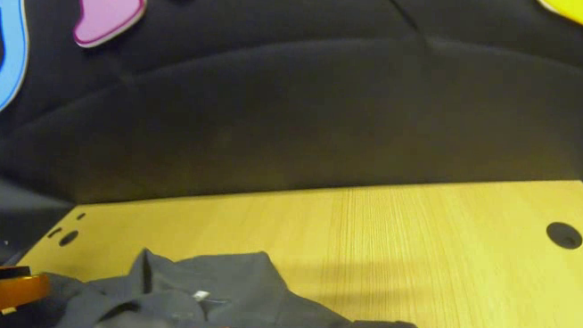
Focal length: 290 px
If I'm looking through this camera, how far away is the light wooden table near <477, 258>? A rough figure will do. 24cm
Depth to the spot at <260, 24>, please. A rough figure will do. 26cm
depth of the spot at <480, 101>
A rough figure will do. 27cm
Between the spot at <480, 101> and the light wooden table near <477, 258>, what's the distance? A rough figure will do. 20cm
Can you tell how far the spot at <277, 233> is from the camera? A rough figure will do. 36cm
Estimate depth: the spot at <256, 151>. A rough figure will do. 38cm
